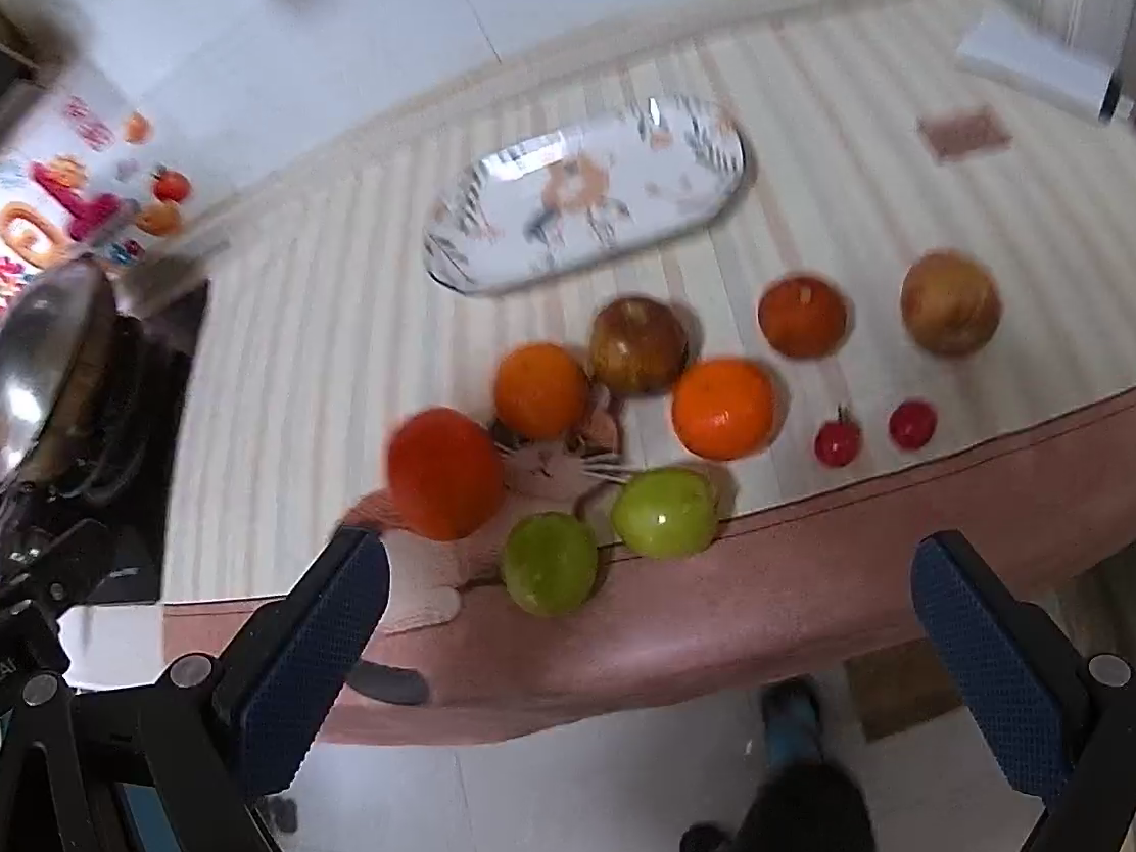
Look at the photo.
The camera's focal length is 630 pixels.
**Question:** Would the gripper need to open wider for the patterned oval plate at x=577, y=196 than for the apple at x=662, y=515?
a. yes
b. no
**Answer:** a.

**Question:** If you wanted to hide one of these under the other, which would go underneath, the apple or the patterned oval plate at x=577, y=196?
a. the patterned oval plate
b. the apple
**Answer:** b.

